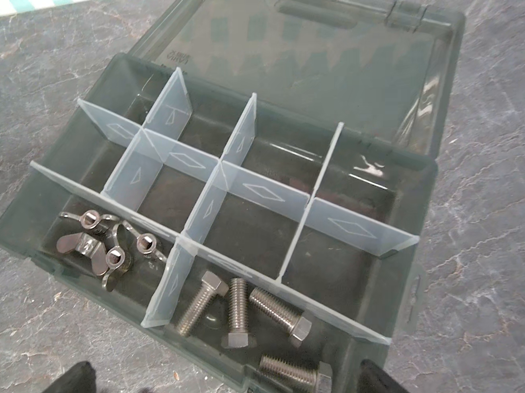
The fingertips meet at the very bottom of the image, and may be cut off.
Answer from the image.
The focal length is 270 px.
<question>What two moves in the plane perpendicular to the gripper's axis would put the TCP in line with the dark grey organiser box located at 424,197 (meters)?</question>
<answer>0.147 to the right; 0.019 up</answer>
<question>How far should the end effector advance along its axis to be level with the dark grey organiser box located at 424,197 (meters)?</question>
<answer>0.120</answer>
